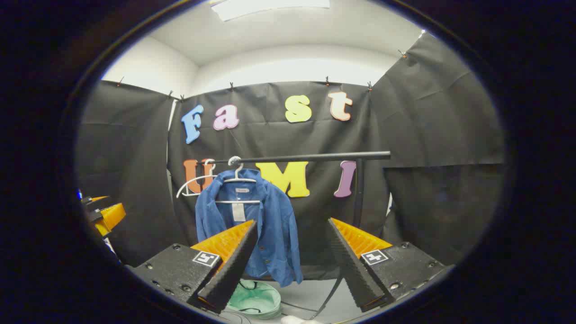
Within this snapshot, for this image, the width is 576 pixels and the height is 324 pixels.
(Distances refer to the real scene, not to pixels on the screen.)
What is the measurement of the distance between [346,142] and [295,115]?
16.88 inches

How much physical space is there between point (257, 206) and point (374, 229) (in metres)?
0.913

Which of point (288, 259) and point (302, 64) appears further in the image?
point (302, 64)

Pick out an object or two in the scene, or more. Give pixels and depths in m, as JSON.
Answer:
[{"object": "upright post", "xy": [358, 193], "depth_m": 0.245}]

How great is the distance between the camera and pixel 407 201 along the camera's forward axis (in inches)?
24.54

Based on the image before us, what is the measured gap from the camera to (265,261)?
1.706ft

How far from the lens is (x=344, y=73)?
1.062 m

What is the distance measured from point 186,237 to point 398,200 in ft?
5.157

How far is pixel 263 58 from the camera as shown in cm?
124.3

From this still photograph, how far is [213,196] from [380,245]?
52.0cm

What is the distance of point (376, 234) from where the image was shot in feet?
2.788

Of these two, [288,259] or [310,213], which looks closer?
[288,259]

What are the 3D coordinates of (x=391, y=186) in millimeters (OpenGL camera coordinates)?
(680, -162, -781)

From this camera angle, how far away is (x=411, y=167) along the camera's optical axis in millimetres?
581

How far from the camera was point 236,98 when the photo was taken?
3.235 ft

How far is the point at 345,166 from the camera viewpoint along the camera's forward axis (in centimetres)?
91.7

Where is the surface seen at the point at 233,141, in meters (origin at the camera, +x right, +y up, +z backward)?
(-0.400, 0.192, -0.967)
